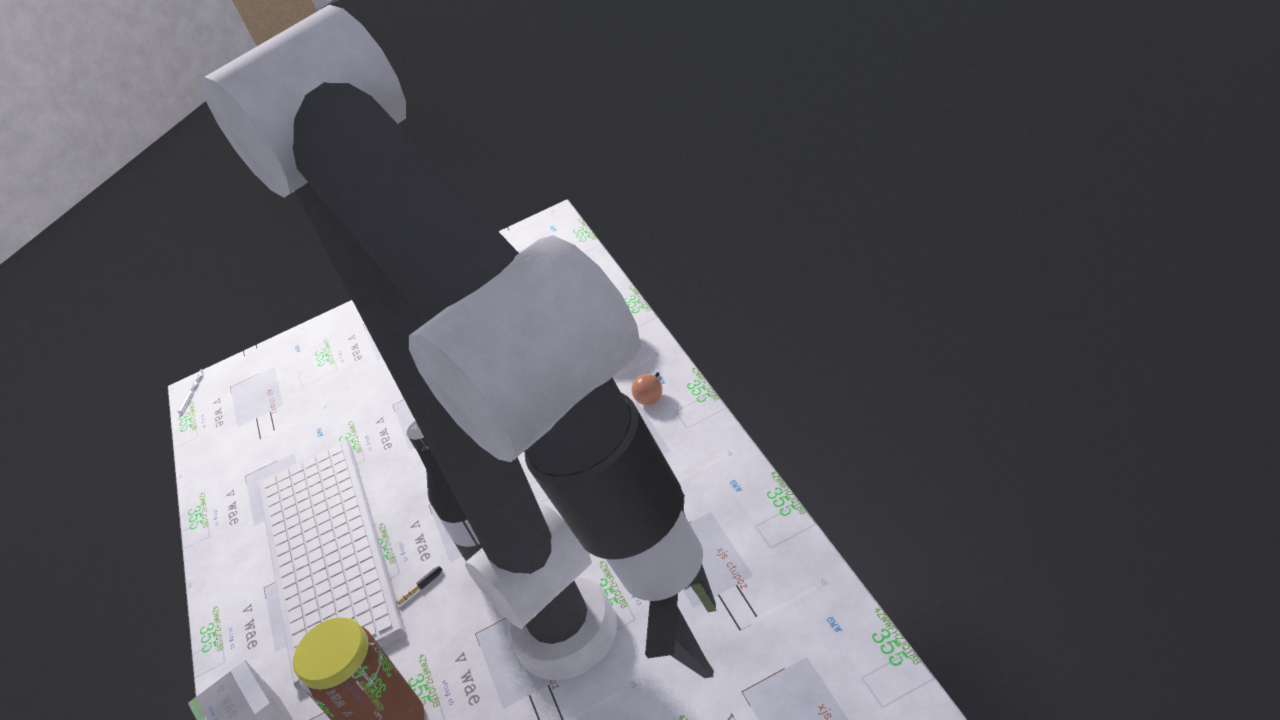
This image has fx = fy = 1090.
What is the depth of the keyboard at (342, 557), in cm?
133.0
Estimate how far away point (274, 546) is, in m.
1.357
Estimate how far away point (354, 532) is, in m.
1.333
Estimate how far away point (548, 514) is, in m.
1.061
